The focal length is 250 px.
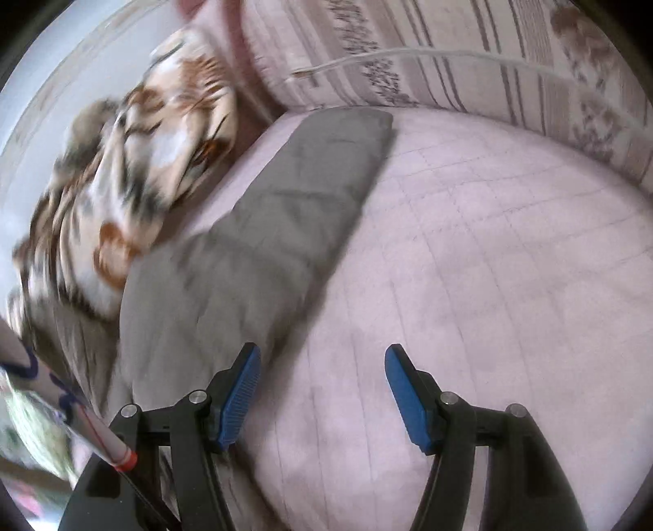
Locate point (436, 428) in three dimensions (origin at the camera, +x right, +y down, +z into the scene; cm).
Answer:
(3.5, 4.4, 6.1)

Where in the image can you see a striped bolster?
[449, 53]

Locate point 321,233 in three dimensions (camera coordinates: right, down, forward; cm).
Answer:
(-0.1, -3.7, 19.1)

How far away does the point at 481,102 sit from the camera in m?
0.18

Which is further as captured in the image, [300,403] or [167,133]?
[167,133]

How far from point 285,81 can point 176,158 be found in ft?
0.79

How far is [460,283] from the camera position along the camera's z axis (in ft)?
0.45

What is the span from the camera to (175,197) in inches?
13.84

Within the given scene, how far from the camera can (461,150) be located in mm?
174

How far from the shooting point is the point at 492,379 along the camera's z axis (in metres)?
0.10

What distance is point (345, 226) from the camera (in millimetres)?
195

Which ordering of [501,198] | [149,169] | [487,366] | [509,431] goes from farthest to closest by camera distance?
[149,169]
[501,198]
[487,366]
[509,431]

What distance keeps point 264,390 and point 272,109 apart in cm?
52.2

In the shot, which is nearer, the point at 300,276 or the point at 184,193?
the point at 300,276

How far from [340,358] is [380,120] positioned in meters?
0.24

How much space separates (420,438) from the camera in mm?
63

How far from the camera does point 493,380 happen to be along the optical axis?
10.5 centimetres

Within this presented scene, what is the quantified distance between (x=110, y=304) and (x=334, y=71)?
1.875 ft
